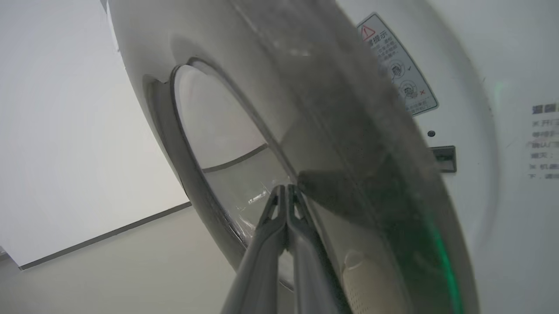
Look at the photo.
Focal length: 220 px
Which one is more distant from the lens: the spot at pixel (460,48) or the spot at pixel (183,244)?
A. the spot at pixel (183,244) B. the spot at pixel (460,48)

A

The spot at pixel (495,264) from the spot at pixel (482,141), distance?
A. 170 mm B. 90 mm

B

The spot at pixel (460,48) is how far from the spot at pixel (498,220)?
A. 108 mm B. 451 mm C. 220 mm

A

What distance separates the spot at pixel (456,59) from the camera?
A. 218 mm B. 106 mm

B

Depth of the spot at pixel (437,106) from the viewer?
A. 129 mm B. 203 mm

A

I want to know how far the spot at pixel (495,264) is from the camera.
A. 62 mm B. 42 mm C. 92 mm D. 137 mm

D

